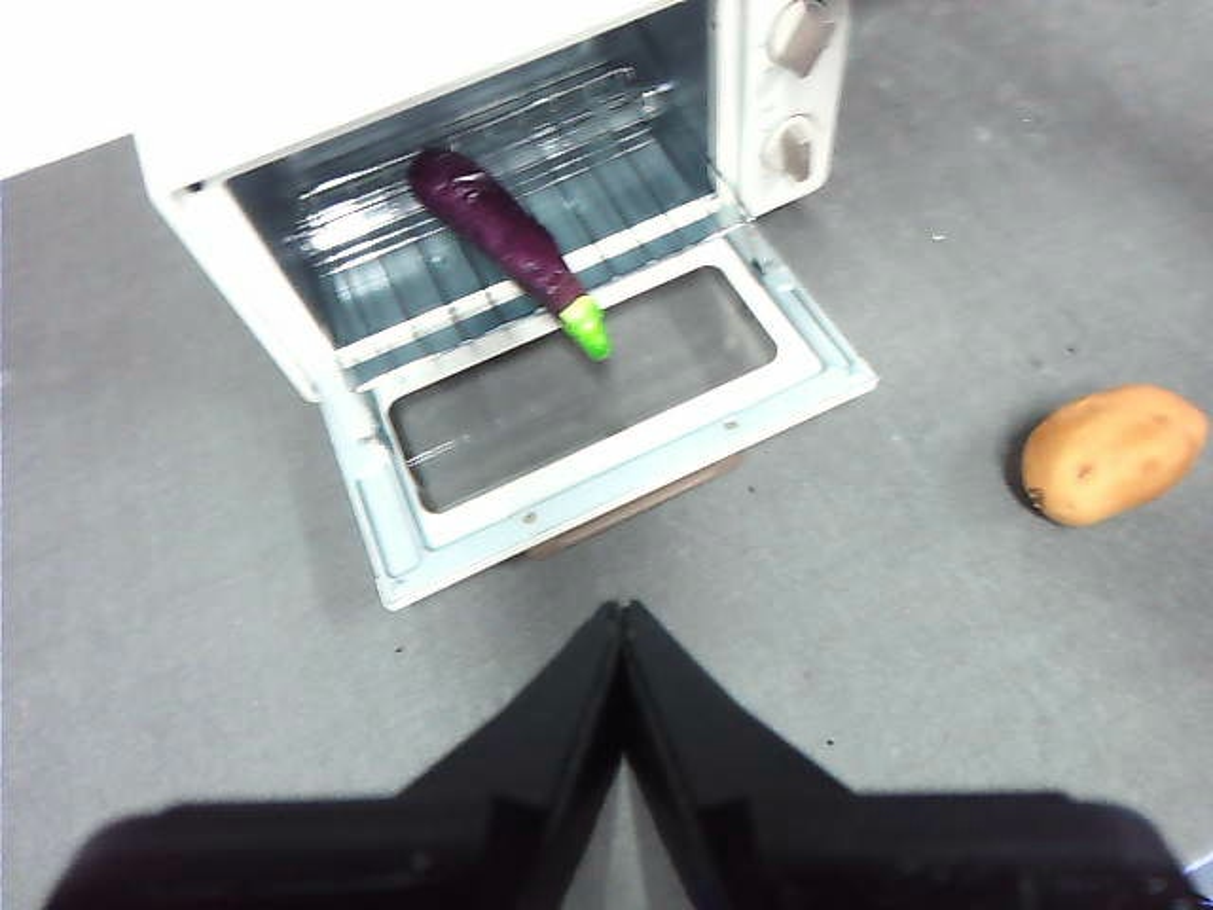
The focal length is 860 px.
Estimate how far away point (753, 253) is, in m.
0.529
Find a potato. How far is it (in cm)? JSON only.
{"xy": [1113, 452], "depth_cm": 43.2}
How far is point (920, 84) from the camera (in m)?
0.654
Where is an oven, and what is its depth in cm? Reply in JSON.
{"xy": [795, 76], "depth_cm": 47.9}
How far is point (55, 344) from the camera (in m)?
0.621
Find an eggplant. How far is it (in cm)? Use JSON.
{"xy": [503, 239], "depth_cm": 46.2}
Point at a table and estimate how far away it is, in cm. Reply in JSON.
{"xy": [188, 569], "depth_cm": 51.9}
